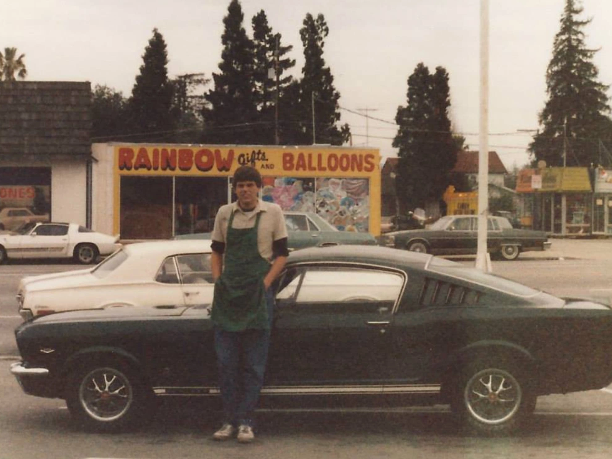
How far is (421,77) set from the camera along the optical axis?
72.8 metres

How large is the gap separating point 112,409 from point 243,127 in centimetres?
5827

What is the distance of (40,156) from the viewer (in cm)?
3175

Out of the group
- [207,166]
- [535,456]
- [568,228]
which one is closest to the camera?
[535,456]

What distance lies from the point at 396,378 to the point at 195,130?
62.9 metres

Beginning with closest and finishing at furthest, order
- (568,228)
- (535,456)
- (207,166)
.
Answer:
(535,456) → (207,166) → (568,228)

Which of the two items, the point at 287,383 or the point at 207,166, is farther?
the point at 207,166

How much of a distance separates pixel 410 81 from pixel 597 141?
1620 cm

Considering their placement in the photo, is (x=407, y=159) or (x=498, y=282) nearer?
(x=498, y=282)

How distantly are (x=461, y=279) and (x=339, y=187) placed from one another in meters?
27.3

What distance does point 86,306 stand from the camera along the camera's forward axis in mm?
10183

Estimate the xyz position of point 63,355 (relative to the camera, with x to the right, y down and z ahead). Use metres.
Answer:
(-1.73, 0.90, 7.13)

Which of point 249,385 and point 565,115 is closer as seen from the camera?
point 249,385

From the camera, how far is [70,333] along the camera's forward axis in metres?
7.13

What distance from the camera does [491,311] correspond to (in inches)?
277

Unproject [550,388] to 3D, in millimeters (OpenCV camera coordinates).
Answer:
(1703, 1104, 6974)

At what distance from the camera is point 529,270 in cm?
2494

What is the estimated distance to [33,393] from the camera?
23.6ft

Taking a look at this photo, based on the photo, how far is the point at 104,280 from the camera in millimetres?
10387

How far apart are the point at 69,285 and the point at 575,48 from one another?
243 feet

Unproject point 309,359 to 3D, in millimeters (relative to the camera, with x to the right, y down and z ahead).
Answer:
(25, 906, 6953)

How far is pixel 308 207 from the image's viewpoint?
34251 millimetres

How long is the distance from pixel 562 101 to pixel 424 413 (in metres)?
74.3
